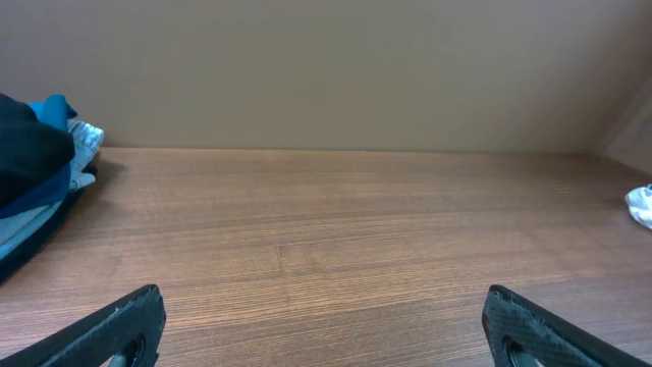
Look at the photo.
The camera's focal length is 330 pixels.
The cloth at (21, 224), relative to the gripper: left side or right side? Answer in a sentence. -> The lateral correction needed for the cloth at (21, 224) is to the left.
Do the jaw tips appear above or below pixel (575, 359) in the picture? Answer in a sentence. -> In the picture, the jaw tips are above pixel (575, 359).
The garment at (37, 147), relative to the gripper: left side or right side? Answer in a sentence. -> The lateral correction needed for the garment at (37, 147) is to the left.
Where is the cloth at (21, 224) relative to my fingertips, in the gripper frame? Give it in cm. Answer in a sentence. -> It's 30.1 cm left, 10.5 cm down and 20.1 cm forward in the gripper's frame.
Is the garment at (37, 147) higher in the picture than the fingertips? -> Yes.
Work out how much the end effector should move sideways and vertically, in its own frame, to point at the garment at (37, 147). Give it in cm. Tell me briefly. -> Go 28.6 cm left and 3.7 cm down.
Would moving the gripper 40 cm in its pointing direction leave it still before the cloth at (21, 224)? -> no
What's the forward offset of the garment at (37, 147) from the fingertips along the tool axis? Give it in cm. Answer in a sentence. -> The forward offset of the garment at (37, 147) from the gripper's fingertips along the gripper's pointing direction is 23.4 cm.
